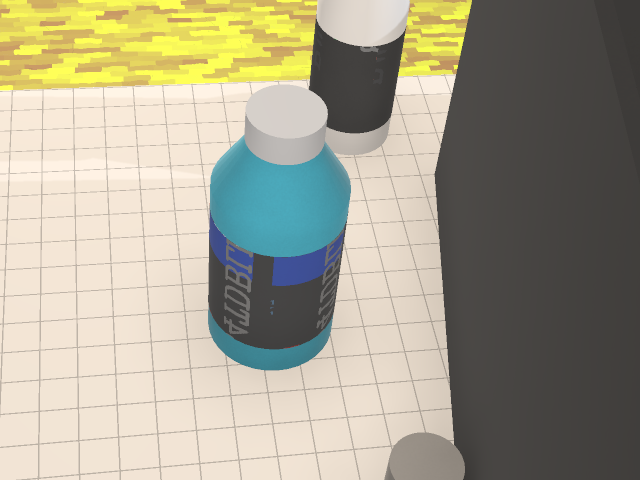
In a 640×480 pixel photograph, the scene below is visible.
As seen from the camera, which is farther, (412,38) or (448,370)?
(412,38)

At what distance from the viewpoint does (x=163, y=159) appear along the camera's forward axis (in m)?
0.56

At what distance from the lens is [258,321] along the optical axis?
1.500 ft

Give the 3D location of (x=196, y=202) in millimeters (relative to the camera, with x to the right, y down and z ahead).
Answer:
(-60, -18, 545)

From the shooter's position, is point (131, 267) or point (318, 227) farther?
point (131, 267)

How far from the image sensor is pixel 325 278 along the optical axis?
17.73 inches

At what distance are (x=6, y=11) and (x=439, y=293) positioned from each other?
1.34 meters

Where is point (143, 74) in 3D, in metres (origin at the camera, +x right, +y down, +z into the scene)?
(-0.254, -0.238, 1.622)

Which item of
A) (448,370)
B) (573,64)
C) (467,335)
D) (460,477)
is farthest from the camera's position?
(448,370)

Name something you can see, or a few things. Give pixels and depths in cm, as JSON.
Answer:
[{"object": "bottle", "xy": [276, 233], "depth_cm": 41.9}]

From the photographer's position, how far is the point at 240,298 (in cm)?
45.1

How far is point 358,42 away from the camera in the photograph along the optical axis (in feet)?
1.72

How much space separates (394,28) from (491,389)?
20.0 cm

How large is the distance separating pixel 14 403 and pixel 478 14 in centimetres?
25.1

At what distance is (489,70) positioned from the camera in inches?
17.46

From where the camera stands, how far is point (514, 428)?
0.36m

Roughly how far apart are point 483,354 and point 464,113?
4.95 inches

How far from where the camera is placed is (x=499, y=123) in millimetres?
416
